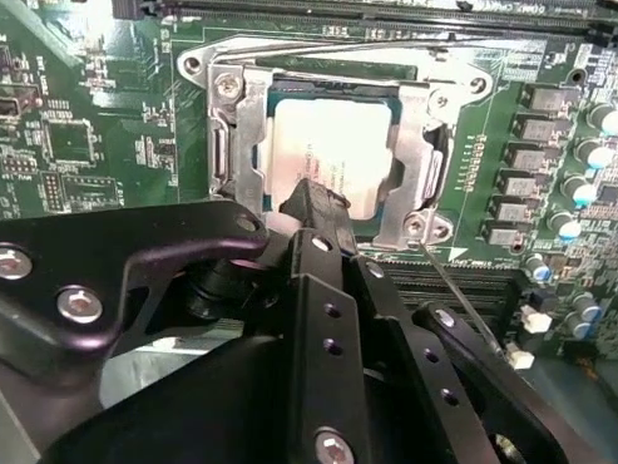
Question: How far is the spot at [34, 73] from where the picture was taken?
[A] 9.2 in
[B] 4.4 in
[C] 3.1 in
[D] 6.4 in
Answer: D

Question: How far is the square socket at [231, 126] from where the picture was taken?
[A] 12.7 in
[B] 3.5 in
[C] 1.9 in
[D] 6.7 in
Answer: D

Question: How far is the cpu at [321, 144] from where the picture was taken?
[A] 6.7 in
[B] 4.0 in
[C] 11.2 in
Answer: A

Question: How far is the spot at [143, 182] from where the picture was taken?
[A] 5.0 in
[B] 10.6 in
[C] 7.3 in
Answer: C

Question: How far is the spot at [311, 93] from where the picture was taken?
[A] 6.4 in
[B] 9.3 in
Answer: A

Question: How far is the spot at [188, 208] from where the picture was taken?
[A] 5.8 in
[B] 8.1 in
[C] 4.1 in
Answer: C

